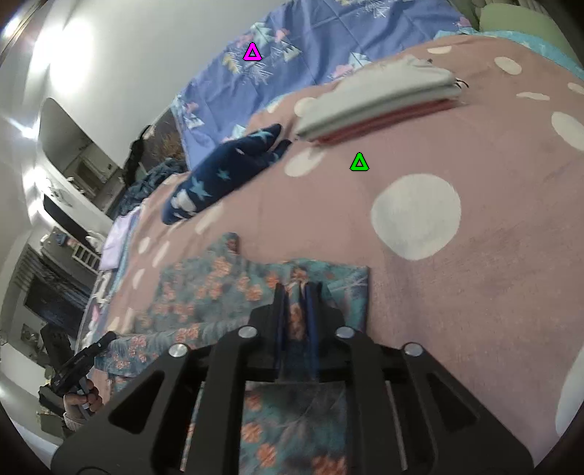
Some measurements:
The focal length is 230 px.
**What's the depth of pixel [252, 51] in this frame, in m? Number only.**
0.748

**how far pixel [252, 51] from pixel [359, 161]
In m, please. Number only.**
0.916

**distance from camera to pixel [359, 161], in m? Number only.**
0.222

